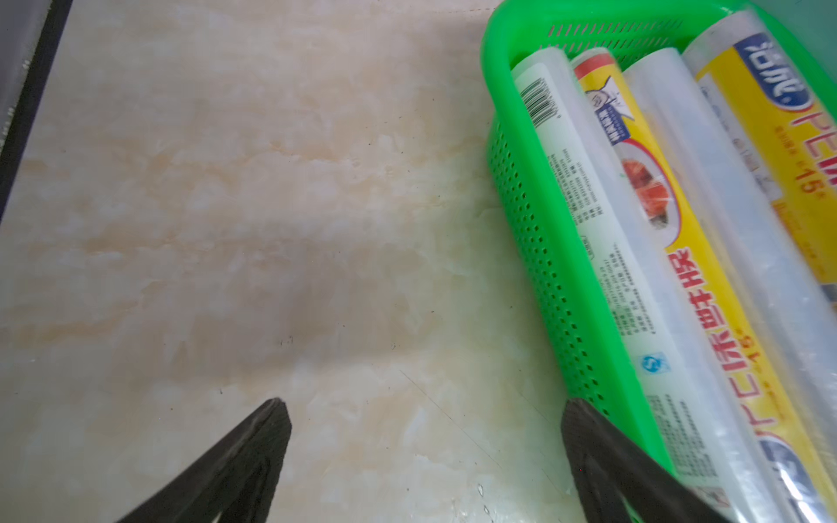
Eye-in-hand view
(1) What's the distance between the gripper's fingertips and the rolls located at (644, 253) (cm)? Reply in plain English.
Solution: 13.5 cm in a straight line.
(2) What's the distance between the gripper's fingertips and the basket located at (526, 236) (cm)? Reply in plain English.
Solution: 13.9 cm in a straight line.
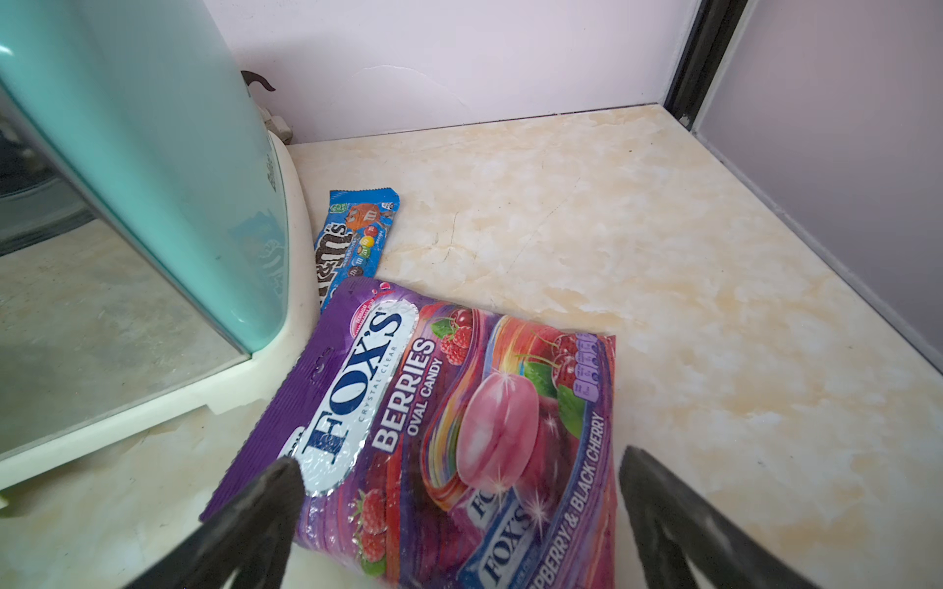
(3) What's the distance between the gripper's fingertips and the mint toaster located at (152, 152) (cm)? Reply in plain English.
Solution: 13.8 cm in a straight line.
